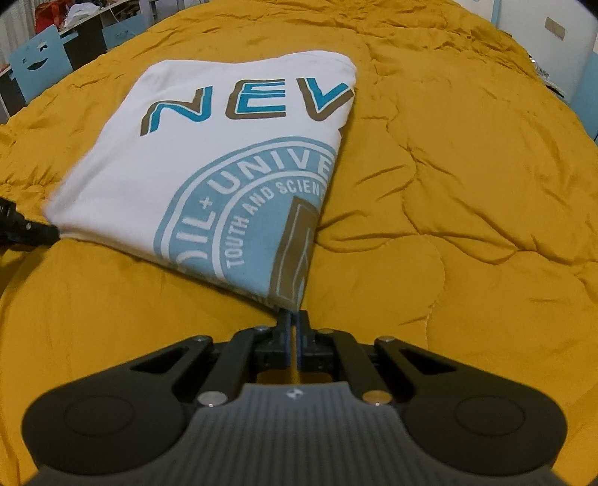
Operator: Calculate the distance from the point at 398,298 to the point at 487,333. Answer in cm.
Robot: 6.1 centimeters
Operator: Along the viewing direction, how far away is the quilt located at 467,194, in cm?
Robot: 19.4 centimeters
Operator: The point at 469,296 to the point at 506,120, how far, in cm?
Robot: 31.8 centimeters
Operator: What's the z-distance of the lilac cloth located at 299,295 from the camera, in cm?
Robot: not in the image
